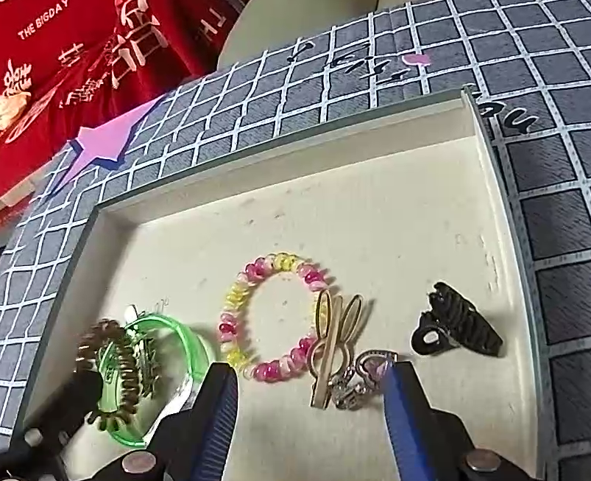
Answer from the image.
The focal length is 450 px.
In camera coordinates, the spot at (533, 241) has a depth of 7.7 inches.
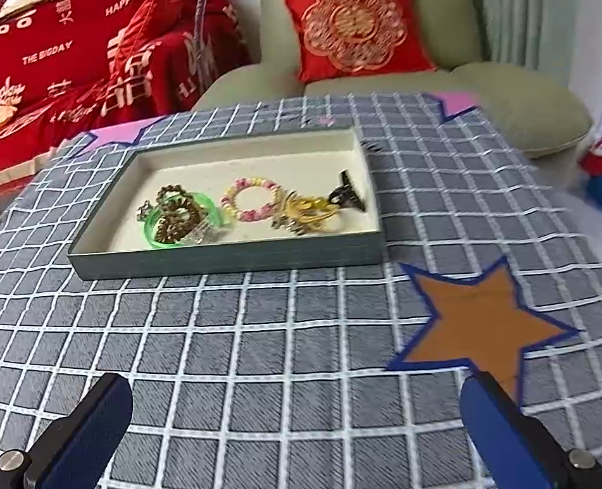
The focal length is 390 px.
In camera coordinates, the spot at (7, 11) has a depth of 48.4 inches.
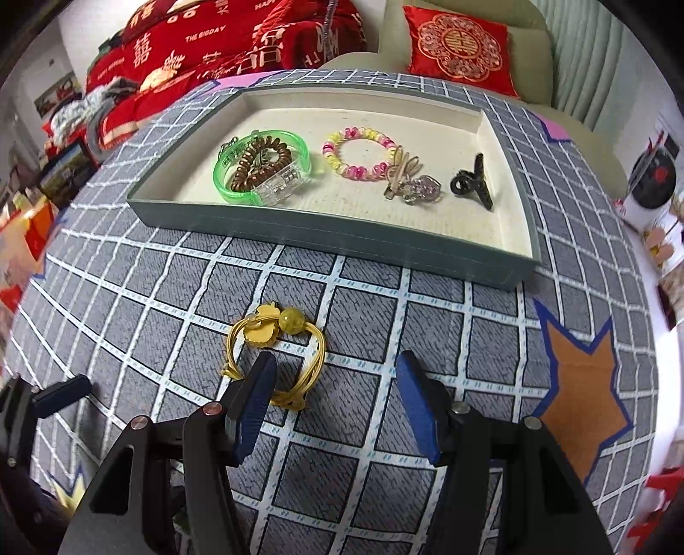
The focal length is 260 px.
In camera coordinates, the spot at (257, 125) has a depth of 9.4 inches.
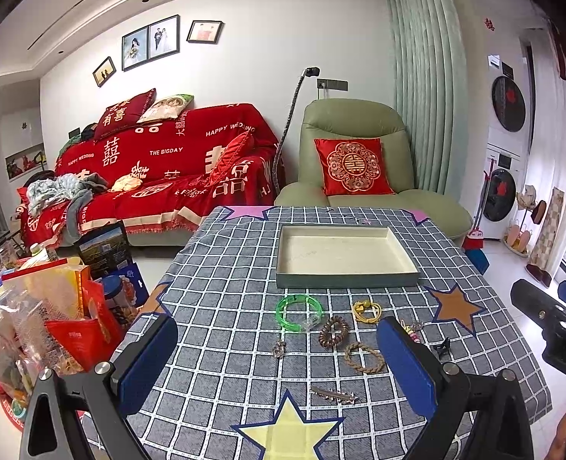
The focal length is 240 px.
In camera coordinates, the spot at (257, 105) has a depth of 70.8 inches.
